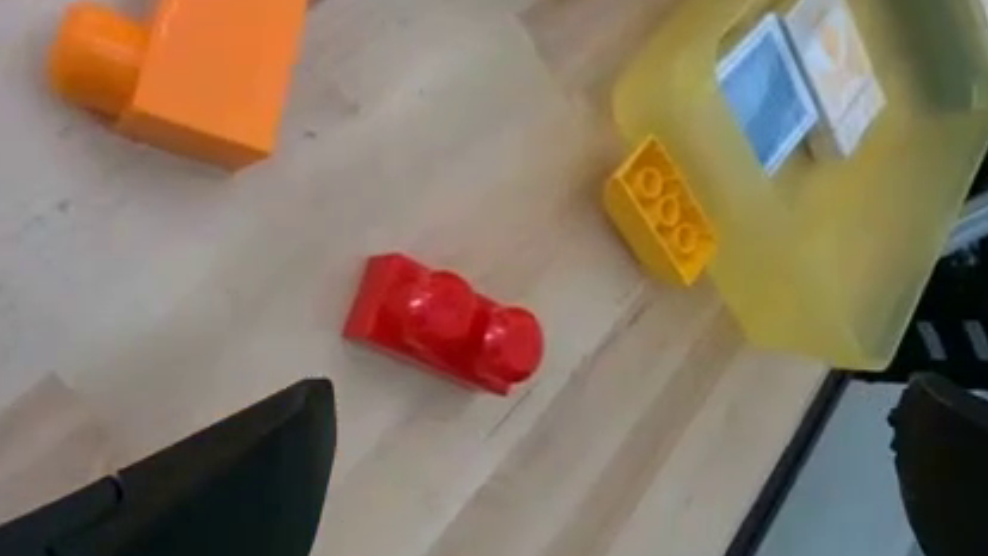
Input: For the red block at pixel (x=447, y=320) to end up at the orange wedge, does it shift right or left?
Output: left
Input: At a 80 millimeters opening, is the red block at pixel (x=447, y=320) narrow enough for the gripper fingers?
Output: yes
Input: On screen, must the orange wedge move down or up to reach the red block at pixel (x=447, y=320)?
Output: down
